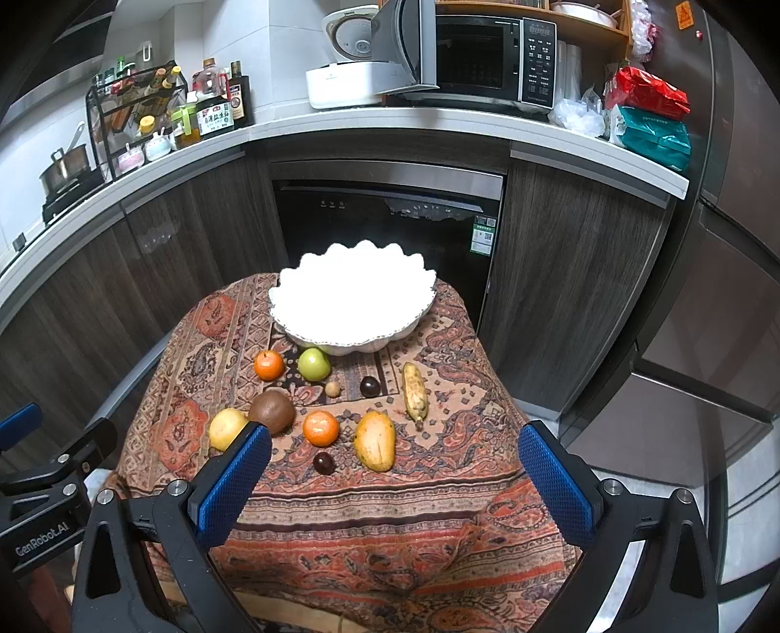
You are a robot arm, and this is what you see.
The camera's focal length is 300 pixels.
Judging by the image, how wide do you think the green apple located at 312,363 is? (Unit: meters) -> The green apple located at 312,363: about 0.048 meters.
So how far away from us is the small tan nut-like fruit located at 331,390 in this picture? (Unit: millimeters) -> It's roughly 408 millimeters from the lens.
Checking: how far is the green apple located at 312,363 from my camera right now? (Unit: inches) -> About 16.3 inches from the camera.
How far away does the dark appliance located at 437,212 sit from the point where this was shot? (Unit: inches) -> The depth is 22.8 inches.
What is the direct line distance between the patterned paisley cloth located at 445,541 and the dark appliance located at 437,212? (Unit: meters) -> 0.573 meters or so.
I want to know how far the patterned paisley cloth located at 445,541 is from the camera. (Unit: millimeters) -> I'd estimate 268 millimeters.
